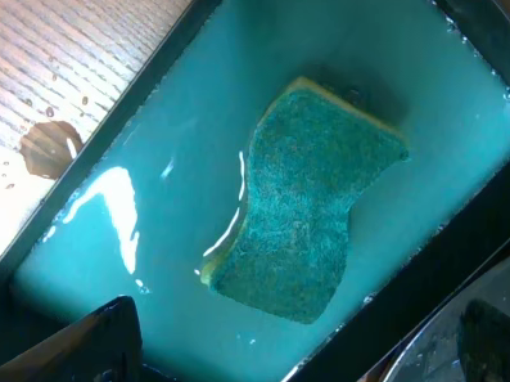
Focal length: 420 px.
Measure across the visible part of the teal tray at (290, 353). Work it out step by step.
True size ≈ 19.1 cm
Opposite edges: (128, 86), (428, 314)
Apparent size = sqrt((428 - 128)^2 + (314 - 86)^2) = 377 px
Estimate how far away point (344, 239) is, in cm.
22.0
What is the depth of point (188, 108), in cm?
20.0
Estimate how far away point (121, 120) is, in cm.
19.5
